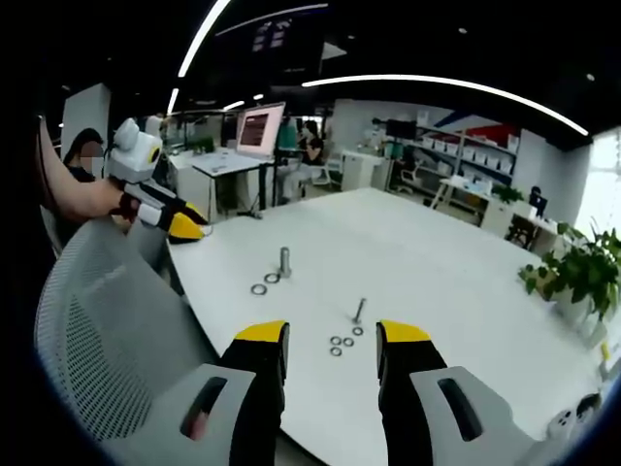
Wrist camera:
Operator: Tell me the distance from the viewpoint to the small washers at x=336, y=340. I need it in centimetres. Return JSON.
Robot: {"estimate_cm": 30.5}
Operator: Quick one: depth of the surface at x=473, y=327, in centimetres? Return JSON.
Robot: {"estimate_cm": 31.9}
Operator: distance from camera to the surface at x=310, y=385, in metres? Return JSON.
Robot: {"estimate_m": 0.225}
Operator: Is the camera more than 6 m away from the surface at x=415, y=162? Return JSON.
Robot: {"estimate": false}
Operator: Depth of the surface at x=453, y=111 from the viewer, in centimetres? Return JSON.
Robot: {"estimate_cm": 374.6}
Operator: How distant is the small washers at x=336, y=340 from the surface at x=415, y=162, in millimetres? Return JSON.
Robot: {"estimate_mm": 4989}
